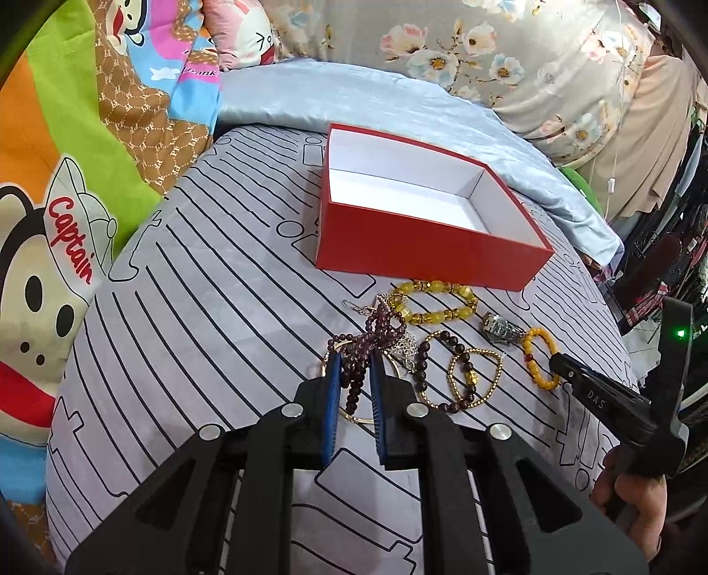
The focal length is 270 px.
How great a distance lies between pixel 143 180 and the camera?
0.874 feet

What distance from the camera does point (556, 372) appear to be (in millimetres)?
202

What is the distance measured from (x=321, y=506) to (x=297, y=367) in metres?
0.090

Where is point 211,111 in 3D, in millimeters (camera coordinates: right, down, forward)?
(-239, -295, 338)

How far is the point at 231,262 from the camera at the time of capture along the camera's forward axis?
7.98 inches

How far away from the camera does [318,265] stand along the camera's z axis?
220 millimetres

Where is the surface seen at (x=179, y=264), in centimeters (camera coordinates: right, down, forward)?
(-14.1, -1.9, 18.7)

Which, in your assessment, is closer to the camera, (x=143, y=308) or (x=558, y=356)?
(x=143, y=308)

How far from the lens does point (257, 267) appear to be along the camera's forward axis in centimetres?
20.6

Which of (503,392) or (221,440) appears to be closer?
(221,440)

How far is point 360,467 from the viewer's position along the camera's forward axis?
0.135 metres

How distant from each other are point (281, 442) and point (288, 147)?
0.387 meters

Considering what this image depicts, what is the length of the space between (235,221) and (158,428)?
0.188 meters

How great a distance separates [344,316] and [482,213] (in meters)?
0.273

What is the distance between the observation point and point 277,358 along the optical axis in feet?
0.551

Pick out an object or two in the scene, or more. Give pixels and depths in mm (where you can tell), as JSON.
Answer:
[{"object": "yellow chunky bracelet", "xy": [436, 300]}, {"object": "open red box", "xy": [425, 247], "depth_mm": 211}, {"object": "purple bead strand", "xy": [376, 336]}, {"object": "light blue satin cloth", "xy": [398, 101], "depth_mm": 625}, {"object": "gold bead chain", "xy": [476, 376]}, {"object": "dark bead bracelet", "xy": [425, 354]}]

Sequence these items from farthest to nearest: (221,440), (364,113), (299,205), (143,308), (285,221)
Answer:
(364,113) → (299,205) → (285,221) → (143,308) → (221,440)

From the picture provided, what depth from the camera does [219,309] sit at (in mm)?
176
